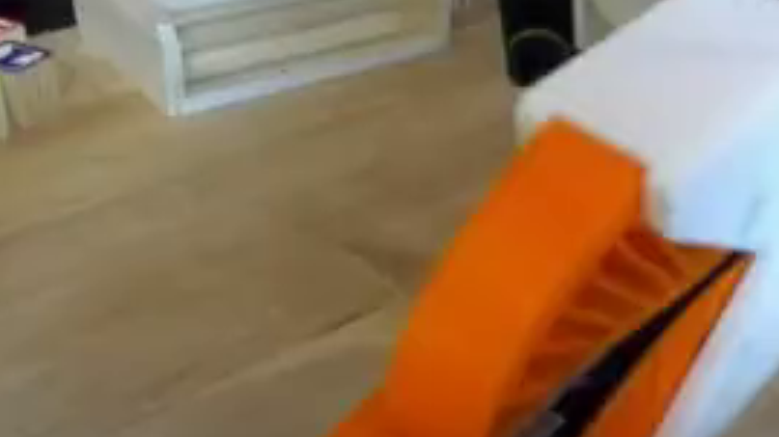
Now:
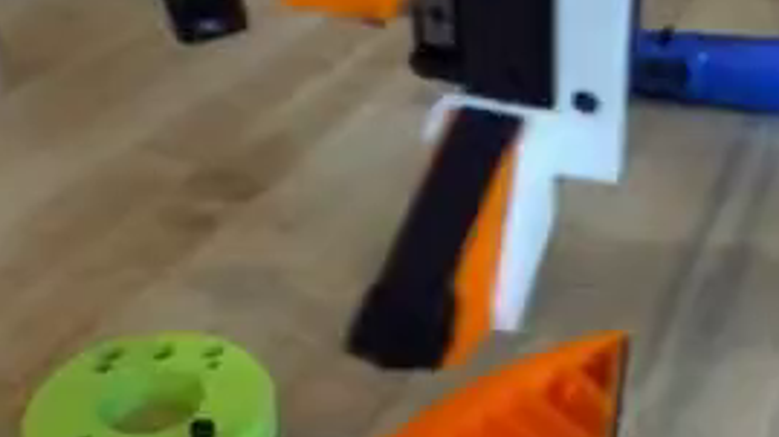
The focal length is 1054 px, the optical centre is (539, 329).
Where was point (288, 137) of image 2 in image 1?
hidden
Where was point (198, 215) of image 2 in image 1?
hidden
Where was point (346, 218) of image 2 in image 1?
hidden
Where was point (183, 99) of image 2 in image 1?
hidden
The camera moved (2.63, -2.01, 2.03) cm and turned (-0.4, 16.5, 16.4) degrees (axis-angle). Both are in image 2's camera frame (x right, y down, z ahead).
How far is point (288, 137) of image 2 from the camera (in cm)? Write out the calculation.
Same point in image 1: hidden, so can't triangulate
Estimated depth ≈ 61.1 cm
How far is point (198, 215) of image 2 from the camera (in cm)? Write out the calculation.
Same point in image 1: hidden, so can't triangulate
Estimated depth ≈ 53.9 cm
